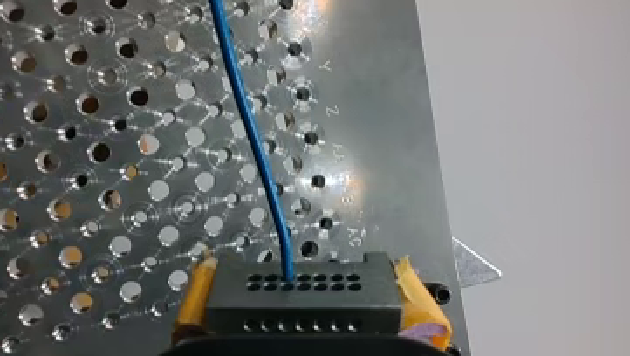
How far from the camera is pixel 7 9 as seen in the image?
8.16 inches

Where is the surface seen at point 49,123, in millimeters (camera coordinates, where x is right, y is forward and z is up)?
(-108, 212, 22)

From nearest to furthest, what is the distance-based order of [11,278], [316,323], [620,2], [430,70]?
[316,323] < [11,278] < [430,70] < [620,2]

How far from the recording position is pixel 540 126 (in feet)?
0.997

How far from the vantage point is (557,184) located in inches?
12.16

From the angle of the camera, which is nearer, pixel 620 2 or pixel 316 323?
pixel 316 323

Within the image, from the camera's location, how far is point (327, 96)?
24.3 cm

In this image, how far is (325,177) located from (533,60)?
14.4 centimetres

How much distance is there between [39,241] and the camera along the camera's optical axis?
21.2cm

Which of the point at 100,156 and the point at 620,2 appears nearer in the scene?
the point at 100,156

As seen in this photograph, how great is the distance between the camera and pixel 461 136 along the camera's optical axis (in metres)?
0.289

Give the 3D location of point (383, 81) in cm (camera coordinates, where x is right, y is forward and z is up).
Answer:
(3.2, 25.0, 4.5)

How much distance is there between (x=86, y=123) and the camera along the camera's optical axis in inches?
8.48

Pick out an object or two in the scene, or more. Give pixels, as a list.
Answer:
- black connector (304, 297)
- cable (250, 128)

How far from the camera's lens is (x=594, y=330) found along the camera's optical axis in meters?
0.322

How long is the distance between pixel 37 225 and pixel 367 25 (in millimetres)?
168

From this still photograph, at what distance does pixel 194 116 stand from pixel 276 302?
5.31 inches

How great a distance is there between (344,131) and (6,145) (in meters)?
0.143
